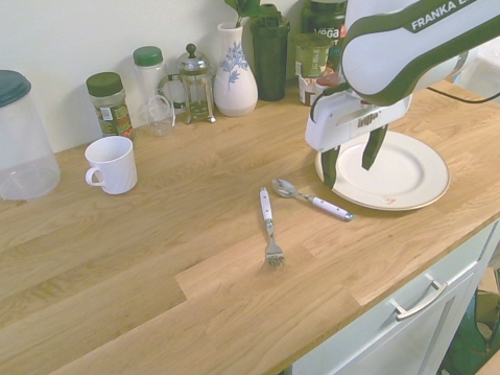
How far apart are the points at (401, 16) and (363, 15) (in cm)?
12.7
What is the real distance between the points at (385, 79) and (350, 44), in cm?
5.7
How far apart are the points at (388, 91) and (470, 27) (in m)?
0.099
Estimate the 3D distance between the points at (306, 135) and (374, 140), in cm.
15.0
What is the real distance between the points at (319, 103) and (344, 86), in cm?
4.7
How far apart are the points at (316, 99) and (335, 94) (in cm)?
3.4
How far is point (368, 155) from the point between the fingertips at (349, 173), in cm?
4.8
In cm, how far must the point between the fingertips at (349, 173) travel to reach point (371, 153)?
5.2
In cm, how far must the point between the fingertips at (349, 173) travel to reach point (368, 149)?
5.4
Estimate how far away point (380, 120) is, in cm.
65.2
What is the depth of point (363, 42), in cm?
42.8
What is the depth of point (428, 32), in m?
0.381
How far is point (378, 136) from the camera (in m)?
0.687
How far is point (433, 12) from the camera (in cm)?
37.1
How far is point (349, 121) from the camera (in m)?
0.606
